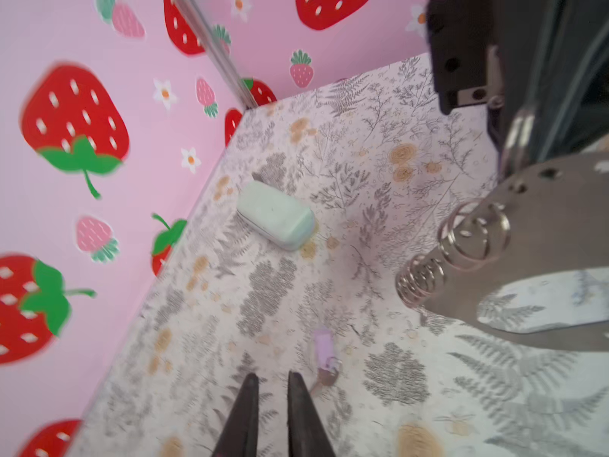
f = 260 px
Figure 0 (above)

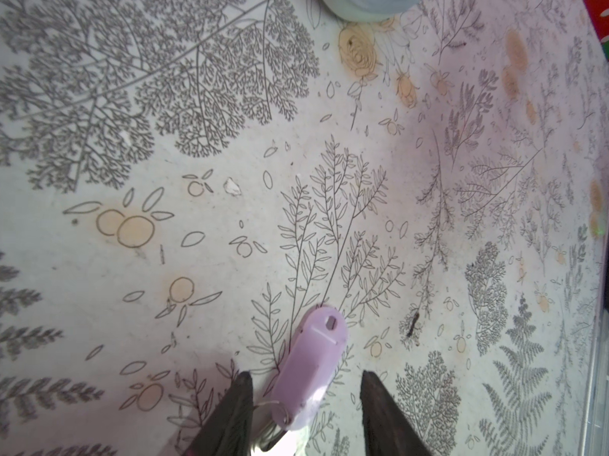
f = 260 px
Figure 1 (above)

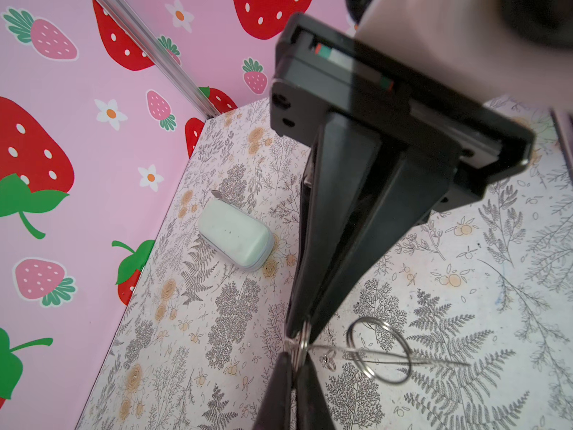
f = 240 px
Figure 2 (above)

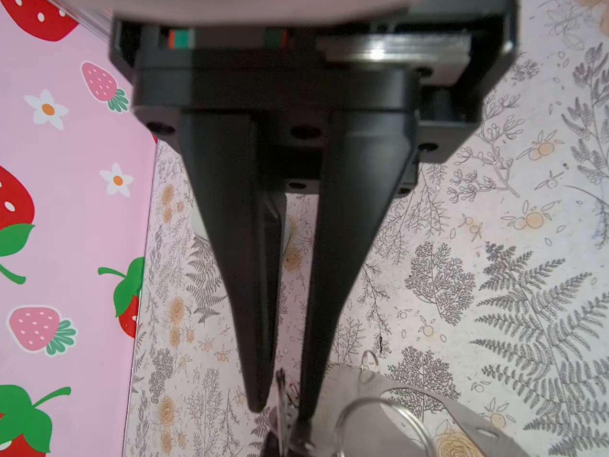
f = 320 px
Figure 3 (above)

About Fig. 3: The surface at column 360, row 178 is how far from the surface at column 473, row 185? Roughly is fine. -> As the crow flies, the surface at column 473, row 185 to the surface at column 360, row 178 is 11 inches.
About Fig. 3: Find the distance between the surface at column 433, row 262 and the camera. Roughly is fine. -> The depth of the surface at column 433, row 262 is 12 inches.
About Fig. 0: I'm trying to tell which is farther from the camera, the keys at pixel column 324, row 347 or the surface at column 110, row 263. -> Of the keys at pixel column 324, row 347 and the surface at column 110, row 263, the camera is farther from the surface at column 110, row 263.
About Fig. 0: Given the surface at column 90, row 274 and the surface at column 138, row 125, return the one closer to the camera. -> Between the surface at column 90, row 274 and the surface at column 138, row 125, the one more in the foreground is the surface at column 90, row 274.
